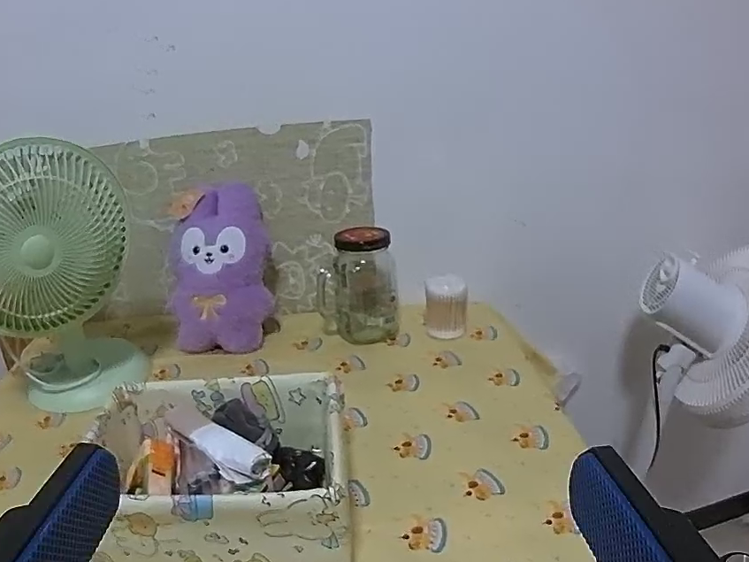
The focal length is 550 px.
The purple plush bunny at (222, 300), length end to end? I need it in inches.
About 8.6 inches.

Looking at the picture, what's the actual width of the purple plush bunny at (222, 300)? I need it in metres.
About 0.123 metres.

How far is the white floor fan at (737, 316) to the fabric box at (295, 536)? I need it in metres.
About 0.689 metres.

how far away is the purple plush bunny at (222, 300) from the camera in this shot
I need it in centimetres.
About 69.1 centimetres.

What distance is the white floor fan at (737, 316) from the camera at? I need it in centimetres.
About 64.0 centimetres.

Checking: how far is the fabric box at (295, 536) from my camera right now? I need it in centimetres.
About 33.0 centimetres.

